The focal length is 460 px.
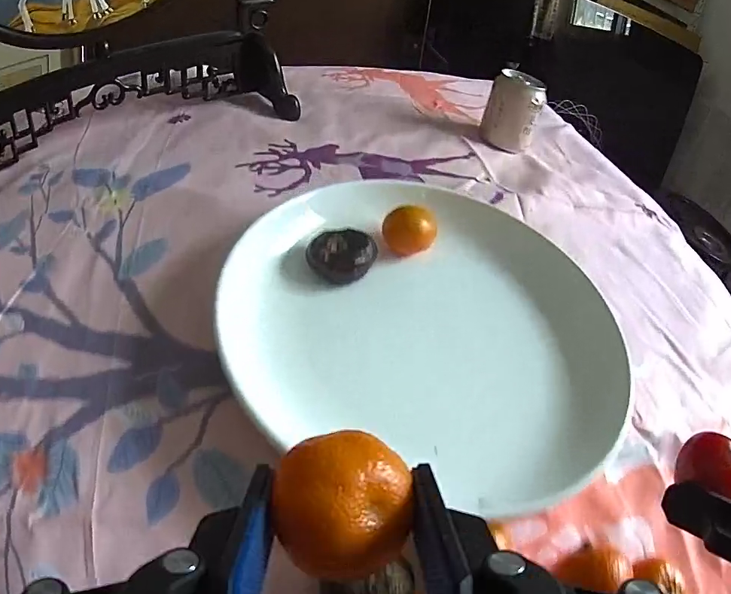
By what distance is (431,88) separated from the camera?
0.628 m

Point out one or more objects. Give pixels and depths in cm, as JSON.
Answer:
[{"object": "tablecloth", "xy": [41, 361], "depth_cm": 23.2}, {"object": "white plate", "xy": [493, 361], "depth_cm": 27.8}, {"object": "orange mandarin", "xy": [342, 503], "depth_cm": 9.7}]

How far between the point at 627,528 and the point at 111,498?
0.283m

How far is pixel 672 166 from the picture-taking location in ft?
4.530

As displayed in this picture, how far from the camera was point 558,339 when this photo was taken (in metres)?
0.298

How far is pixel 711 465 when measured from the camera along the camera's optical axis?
4.90 inches

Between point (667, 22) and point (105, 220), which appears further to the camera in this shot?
point (667, 22)

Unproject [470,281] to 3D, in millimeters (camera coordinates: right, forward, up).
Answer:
(75, 325, 12)

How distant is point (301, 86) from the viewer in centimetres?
56.2

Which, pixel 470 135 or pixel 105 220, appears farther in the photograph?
pixel 470 135

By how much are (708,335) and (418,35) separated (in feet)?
3.407

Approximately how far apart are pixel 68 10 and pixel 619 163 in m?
1.514

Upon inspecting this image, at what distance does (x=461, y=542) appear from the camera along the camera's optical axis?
0.084 metres

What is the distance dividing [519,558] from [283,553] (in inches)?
5.78

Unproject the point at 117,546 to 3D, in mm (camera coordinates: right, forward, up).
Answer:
(-116, 170, -113)

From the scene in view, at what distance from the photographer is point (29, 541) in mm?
158

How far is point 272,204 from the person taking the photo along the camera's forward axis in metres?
0.356

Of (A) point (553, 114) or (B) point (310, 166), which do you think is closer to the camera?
(B) point (310, 166)
